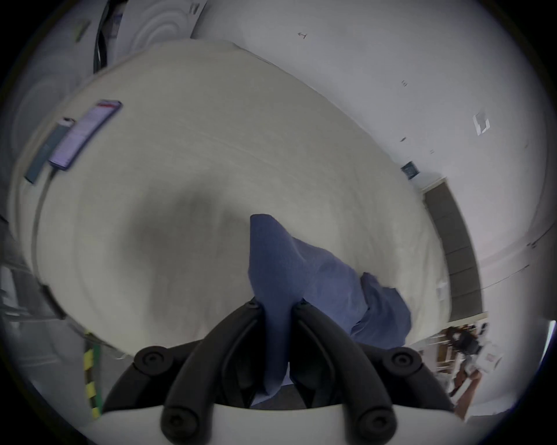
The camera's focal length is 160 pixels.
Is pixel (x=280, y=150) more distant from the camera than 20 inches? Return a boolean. False
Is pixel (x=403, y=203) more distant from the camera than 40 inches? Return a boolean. False
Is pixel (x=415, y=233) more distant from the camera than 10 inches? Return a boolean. True
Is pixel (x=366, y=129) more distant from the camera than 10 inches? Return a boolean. True
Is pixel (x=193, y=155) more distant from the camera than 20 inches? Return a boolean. False
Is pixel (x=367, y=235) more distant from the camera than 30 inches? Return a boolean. False
